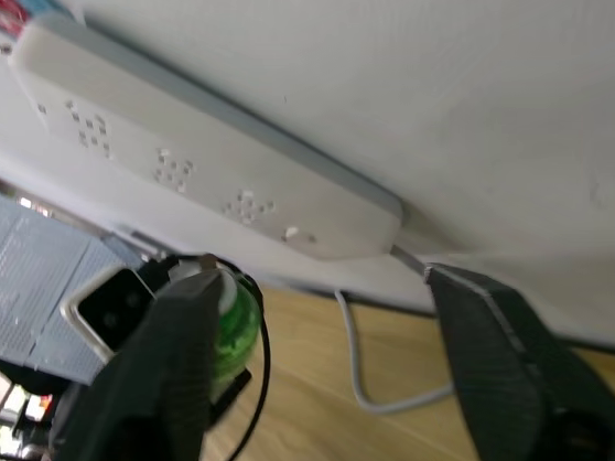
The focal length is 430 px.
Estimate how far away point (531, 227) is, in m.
0.178
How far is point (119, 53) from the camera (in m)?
0.165
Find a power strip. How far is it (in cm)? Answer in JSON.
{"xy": [213, 159], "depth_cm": 17.9}
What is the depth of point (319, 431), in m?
0.467
